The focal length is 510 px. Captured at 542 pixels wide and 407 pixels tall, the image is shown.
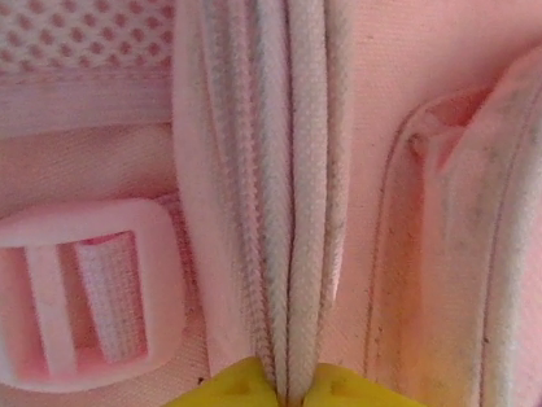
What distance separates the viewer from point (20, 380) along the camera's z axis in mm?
97

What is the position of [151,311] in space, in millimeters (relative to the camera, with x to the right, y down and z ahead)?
(-24, 21, 102)

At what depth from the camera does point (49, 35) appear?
3.45 inches

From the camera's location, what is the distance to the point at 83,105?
0.09 meters

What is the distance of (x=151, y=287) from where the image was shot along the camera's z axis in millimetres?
100

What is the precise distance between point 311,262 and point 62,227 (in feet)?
0.15

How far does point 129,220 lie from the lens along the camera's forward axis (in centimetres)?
9.6

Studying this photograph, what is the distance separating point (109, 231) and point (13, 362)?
3.1 cm

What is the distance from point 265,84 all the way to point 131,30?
0.03m

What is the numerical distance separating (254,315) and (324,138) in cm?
3.1

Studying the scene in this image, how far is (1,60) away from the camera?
0.286 feet

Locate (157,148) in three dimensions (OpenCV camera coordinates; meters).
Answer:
(-0.022, -0.011, 0.100)

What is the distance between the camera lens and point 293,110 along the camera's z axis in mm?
76

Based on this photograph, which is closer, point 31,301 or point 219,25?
point 219,25

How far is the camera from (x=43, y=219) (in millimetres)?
92

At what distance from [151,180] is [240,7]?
42 mm

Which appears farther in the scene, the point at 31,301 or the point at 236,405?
the point at 31,301

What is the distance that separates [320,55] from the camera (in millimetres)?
74

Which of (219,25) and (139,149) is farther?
(139,149)

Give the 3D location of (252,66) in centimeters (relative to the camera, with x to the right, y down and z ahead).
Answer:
(-0.3, -2.0, 7.5)

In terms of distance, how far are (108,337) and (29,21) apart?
0.06 metres
